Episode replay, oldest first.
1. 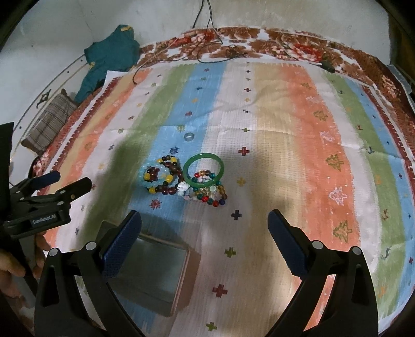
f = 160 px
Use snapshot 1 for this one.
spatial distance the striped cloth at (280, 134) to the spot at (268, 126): 3.1 centimeters.
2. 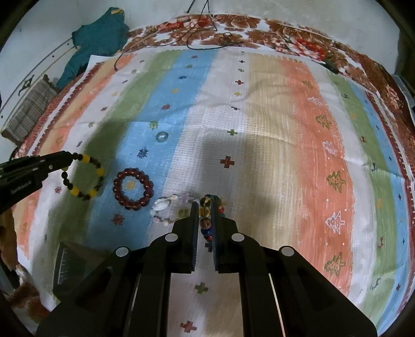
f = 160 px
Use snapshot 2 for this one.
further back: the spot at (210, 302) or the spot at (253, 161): The spot at (253, 161).
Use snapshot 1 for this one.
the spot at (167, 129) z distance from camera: 35.7 centimeters.
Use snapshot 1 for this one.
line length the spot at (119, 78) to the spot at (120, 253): 86.0 centimeters.
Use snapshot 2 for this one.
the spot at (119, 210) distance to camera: 21.0 centimeters.
